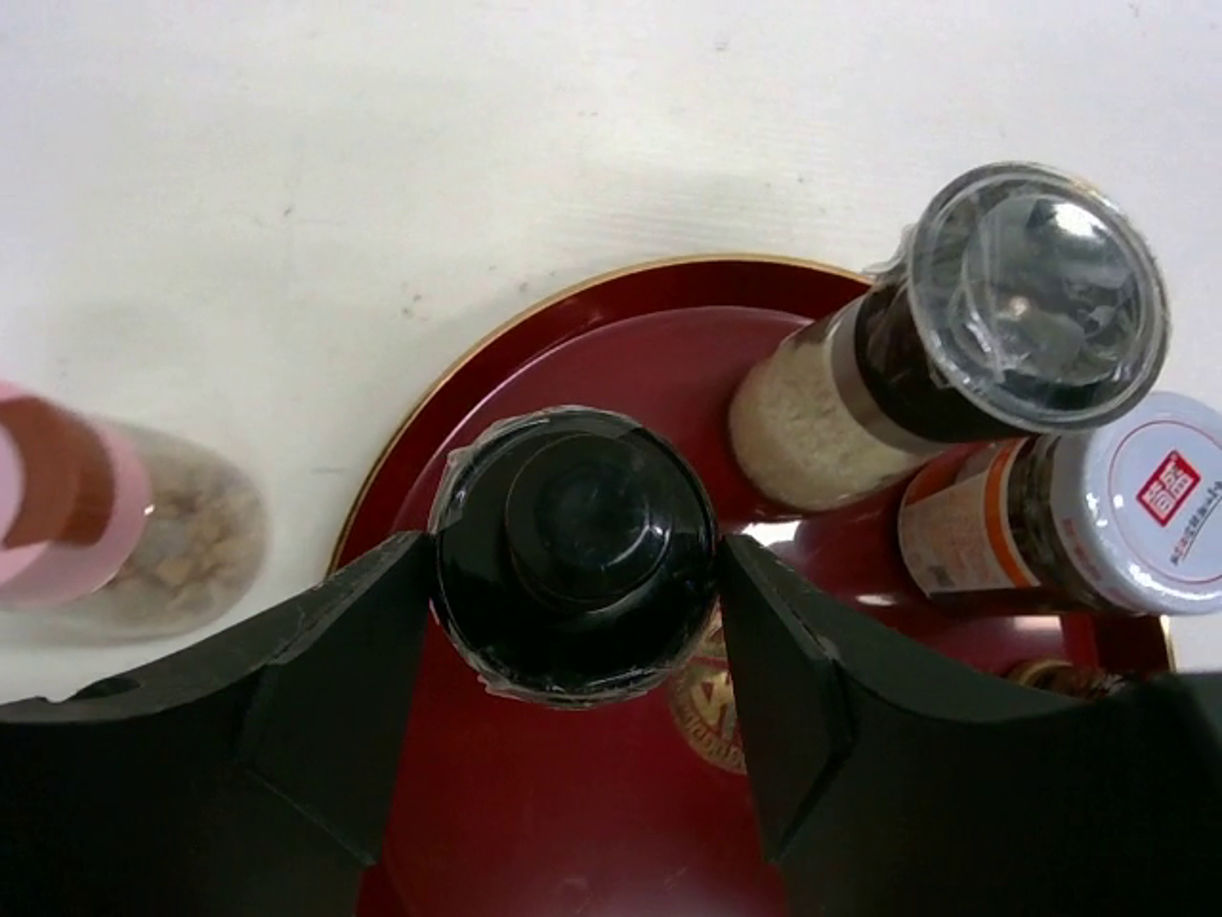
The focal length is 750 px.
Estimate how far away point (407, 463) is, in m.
0.250
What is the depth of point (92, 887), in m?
0.056
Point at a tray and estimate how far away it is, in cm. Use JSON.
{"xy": [541, 812], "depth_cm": 24.8}
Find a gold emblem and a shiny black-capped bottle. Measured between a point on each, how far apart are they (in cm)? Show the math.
Gold emblem: pixel (701, 688), depth ≈ 26.3 cm
Shiny black-capped bottle: pixel (575, 526), depth ≈ 10.9 cm
Gap across the image ≈ 8.0 cm
Depth gap = 26.3 − 10.9 = 15.4 cm
Distance = √(gap across the image² + depth gap²) = √(8.0² + 15.4²) = 17.4 cm
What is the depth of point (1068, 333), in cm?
15.7
